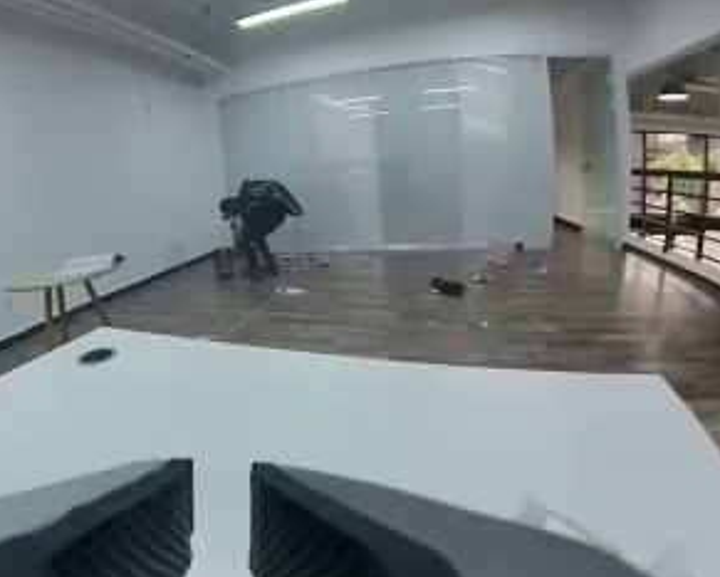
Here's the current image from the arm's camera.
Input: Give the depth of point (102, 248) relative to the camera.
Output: Approximately 278.5 centimetres.
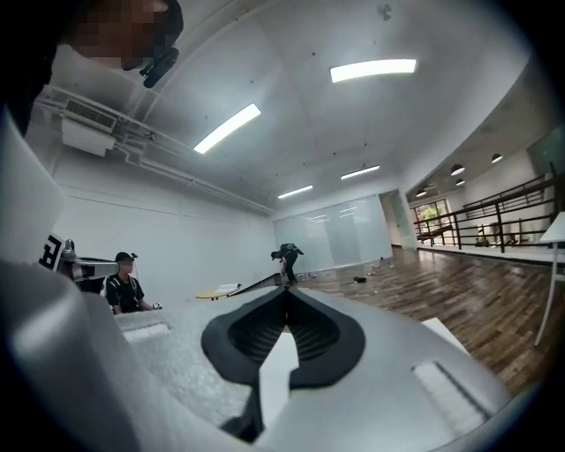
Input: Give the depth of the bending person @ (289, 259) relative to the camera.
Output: Approximately 357.5 centimetres.
